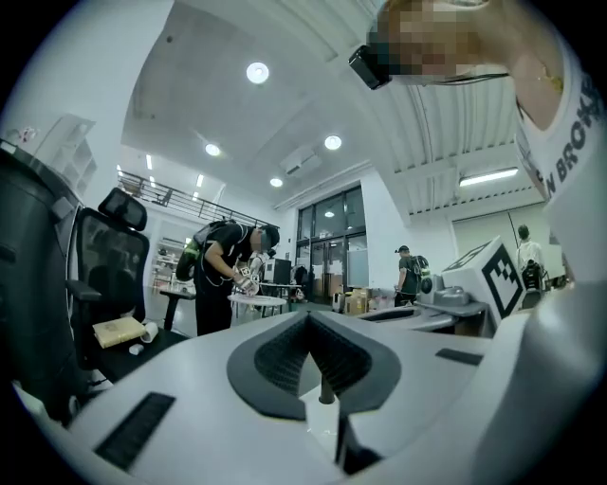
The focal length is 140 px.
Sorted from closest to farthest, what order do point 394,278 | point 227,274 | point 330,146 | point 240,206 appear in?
1. point 227,274
2. point 394,278
3. point 330,146
4. point 240,206

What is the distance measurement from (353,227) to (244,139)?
4972mm

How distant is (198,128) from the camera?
3.456m

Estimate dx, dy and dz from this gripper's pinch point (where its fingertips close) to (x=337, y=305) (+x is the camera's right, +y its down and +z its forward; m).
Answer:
(0.853, 1.624, 3.437)

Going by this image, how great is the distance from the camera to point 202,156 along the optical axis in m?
4.415

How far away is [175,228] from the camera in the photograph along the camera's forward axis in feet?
13.055

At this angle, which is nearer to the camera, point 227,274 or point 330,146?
point 227,274

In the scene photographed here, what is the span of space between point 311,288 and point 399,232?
12.106 feet

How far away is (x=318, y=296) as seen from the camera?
5151mm

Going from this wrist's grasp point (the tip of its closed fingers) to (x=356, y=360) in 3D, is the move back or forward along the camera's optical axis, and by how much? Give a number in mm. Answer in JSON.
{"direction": "back", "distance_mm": 50}

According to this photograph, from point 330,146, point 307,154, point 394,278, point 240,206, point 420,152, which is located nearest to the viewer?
point 420,152

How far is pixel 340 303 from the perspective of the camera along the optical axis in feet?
11.510

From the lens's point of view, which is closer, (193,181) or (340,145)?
(340,145)

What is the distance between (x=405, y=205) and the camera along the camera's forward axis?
8.312 feet

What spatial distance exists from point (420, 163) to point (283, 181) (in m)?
5.342

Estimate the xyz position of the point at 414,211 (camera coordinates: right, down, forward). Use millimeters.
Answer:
(2872, -791, 3156)

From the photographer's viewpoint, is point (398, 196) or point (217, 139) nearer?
point (398, 196)

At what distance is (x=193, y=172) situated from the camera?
15.619 feet

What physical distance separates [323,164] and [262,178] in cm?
273.9

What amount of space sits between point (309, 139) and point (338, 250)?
400.4 cm

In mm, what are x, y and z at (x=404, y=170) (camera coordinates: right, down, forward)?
(1634, -1180, 1922)

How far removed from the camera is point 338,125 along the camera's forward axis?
3622mm

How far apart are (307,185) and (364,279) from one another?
4.453 meters

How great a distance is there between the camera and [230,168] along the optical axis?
526.6 cm

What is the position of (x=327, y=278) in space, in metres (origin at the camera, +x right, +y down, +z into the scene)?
(0.842, 1.345, 5.069)

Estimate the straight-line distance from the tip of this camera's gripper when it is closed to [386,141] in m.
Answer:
2.201

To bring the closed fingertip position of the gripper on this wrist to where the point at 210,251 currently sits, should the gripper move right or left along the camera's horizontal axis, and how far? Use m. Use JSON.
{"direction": "left", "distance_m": 0.734}
